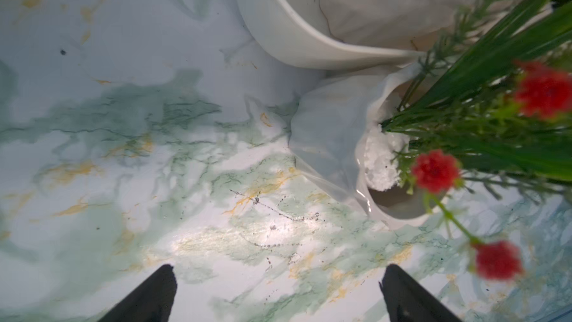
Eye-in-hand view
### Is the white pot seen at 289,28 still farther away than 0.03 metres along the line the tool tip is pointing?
Yep.

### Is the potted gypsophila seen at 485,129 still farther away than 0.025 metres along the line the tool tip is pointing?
Nope.

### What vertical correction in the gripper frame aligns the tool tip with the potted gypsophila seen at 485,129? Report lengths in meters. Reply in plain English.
It's 0.060 metres up in the gripper's frame.

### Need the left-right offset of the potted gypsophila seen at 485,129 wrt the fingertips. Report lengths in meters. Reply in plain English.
About 0.077 metres right, I think.

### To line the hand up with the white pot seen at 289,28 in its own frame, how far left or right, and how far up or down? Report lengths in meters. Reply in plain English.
Move 0.007 metres right and 0.092 metres up.

